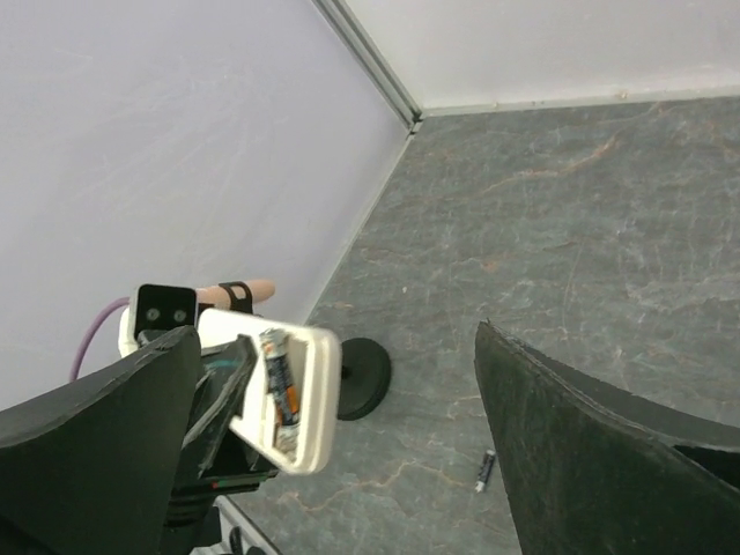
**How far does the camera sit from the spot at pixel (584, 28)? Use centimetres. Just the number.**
63.2

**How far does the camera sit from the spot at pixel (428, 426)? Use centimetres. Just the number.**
58.4

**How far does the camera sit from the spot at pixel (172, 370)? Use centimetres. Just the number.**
12.3

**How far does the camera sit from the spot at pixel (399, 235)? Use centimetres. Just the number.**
78.0

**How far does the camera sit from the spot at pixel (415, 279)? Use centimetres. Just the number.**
71.4

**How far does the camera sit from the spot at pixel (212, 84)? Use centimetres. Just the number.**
69.4

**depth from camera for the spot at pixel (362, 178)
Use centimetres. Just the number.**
91.9

